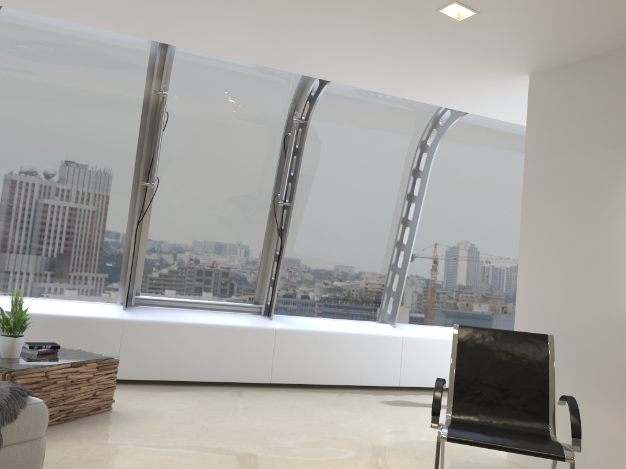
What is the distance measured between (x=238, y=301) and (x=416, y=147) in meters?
2.72

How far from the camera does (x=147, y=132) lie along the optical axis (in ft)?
16.8

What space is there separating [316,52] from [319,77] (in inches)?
19.3

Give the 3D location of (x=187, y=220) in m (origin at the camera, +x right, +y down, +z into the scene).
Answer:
(-1.32, -0.15, 5.74)

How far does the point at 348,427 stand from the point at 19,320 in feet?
8.64

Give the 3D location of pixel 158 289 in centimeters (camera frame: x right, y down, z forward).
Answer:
(-166, 59, 582)

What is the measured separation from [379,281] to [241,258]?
1.75 m

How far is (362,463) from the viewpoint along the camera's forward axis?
3.56 metres

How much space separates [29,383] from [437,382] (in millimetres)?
2615

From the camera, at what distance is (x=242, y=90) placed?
5492mm

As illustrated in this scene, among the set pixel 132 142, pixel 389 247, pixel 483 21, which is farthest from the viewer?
pixel 389 247

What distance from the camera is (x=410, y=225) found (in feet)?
21.0

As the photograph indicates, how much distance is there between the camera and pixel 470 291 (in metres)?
7.08

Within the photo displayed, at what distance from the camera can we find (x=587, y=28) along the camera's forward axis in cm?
342

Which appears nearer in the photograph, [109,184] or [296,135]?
[109,184]

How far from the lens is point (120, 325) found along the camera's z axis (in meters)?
5.23

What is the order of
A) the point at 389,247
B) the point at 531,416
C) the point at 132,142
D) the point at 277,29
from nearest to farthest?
the point at 531,416 < the point at 277,29 < the point at 132,142 < the point at 389,247

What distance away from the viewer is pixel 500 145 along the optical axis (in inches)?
259

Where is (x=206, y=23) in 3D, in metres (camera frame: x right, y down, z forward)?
(-0.76, -1.50, 3.84)

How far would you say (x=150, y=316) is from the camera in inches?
213

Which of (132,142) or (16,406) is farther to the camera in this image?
(132,142)

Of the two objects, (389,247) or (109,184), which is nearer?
(109,184)

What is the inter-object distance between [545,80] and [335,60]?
160 cm
